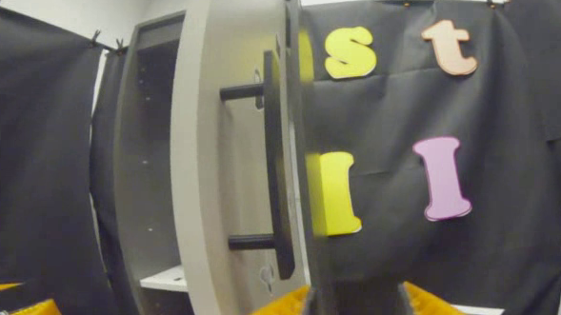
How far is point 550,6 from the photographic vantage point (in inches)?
25.71

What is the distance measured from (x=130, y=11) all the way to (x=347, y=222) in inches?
76.63

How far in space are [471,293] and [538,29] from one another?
107.2cm

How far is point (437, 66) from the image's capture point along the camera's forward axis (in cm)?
83.8

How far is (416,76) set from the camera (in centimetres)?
85.1

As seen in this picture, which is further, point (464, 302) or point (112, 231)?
point (112, 231)

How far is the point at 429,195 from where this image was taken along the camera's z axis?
79.6 centimetres

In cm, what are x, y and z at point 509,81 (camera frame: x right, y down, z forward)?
(70.3, -29.2, 74.1)

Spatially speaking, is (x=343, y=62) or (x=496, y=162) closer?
(x=496, y=162)

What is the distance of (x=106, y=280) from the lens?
2.943ft

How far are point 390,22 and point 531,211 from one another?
85.2 cm

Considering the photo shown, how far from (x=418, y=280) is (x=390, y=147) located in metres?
0.467

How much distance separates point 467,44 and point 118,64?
4.394 ft

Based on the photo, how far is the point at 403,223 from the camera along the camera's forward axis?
81.2 centimetres

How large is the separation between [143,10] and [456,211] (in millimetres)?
2131

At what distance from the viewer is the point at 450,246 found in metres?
0.753

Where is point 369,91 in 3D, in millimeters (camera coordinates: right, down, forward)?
(266, -233, 895)

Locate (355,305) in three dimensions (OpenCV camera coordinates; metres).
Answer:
(0.210, 0.518, 0.822)

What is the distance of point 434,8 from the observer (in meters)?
0.862

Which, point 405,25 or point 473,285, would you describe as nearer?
point 473,285

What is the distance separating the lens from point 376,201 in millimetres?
849
